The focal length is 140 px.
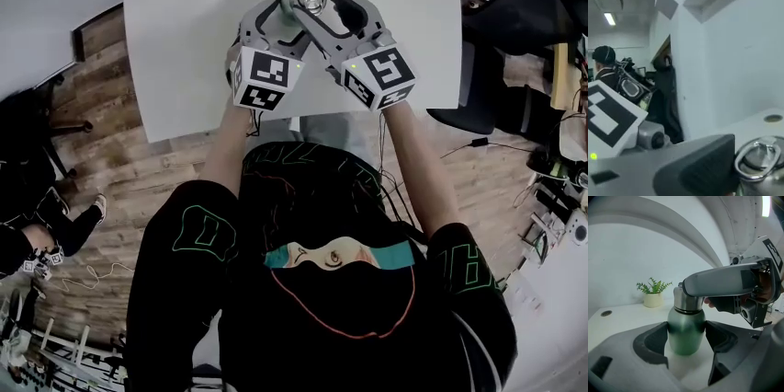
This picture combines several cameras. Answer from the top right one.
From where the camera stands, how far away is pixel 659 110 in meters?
1.378

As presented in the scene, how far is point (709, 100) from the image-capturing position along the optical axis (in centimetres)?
119.4

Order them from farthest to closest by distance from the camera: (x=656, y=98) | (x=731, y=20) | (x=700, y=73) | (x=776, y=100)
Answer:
1. (x=656, y=98)
2. (x=700, y=73)
3. (x=731, y=20)
4. (x=776, y=100)

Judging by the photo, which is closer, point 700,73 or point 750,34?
point 750,34

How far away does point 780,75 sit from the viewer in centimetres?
45.1

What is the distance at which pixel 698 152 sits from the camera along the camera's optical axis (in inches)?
3.22

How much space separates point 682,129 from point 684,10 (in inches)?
40.43

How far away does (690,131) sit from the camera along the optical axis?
124.4 centimetres

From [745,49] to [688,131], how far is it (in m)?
0.870

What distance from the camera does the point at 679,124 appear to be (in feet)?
4.837

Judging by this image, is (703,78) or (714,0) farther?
(703,78)

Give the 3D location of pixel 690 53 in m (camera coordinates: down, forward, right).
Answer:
(-0.341, 1.137, 0.018)

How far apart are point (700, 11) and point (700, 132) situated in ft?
3.222

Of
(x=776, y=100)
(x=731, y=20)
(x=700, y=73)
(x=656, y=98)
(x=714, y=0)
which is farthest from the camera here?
(x=656, y=98)

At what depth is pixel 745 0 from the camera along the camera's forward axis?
556mm

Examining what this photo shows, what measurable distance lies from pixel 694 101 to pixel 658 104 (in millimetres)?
350

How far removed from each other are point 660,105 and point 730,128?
3.292 feet

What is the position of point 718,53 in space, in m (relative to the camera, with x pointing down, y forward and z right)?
(-0.286, 0.898, 0.193)

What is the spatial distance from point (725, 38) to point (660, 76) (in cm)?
94.0

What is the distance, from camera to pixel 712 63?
3.289 feet

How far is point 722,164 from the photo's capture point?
93 mm

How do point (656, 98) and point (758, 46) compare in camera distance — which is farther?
point (656, 98)

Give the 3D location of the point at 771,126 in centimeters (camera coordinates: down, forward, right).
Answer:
(9.9, 38.2, 24.1)
